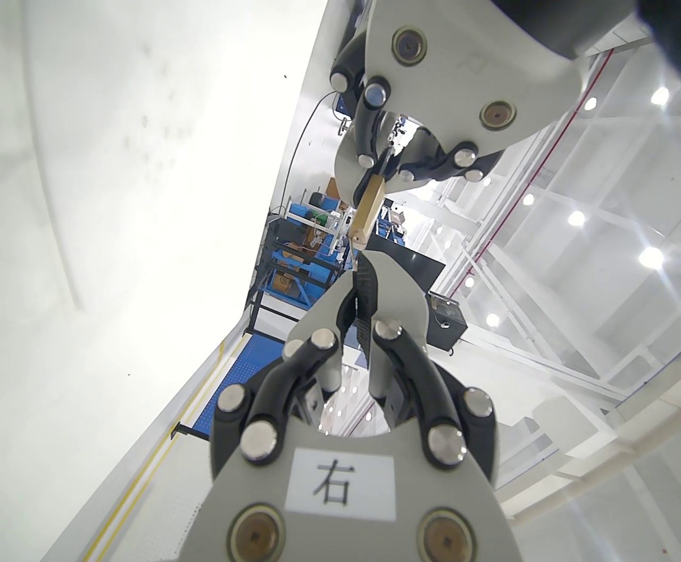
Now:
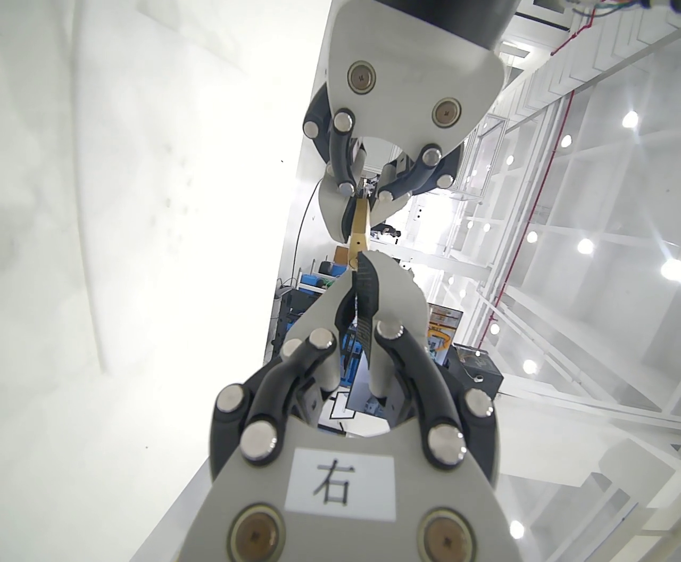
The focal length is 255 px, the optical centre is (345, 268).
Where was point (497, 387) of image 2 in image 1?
[459, 334]
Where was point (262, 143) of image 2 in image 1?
[264, 50]
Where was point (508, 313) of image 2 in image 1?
[485, 270]
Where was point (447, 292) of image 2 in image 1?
[432, 241]
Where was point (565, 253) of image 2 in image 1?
[555, 221]
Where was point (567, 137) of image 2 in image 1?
[592, 100]
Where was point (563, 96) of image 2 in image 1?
[601, 52]
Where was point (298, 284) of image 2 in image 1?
[286, 213]
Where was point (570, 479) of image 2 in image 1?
[505, 418]
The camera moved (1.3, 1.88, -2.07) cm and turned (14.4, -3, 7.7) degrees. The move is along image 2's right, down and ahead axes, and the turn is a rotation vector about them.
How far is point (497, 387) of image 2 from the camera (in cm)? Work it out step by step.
Match in image 1: (459, 334)
Lens distortion: small
Without the rotation = (459, 334) rotated by (-14.4, 3, -7.7) degrees = (501, 392)
Shift in y = 392 - 387 = 5 px, too small to triangulate
Estimated depth: about 308.9 cm
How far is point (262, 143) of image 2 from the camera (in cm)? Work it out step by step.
Match in image 1: (264, 50)
Lens distortion: too large to triangulate
Estimated depth: about 35.7 cm
